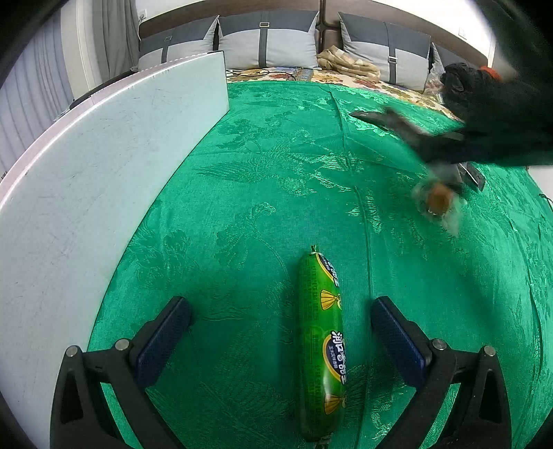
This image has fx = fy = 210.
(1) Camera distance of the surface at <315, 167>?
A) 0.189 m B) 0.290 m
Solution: A
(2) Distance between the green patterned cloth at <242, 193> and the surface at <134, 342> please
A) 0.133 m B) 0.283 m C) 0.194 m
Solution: A
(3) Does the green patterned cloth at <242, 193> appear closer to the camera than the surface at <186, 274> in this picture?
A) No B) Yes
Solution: A
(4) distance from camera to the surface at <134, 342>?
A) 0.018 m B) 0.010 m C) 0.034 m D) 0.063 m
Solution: D
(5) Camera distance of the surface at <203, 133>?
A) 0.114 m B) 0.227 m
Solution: B
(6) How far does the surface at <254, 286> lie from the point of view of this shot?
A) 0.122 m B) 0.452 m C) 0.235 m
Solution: A
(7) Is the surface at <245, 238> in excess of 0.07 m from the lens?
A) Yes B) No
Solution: A
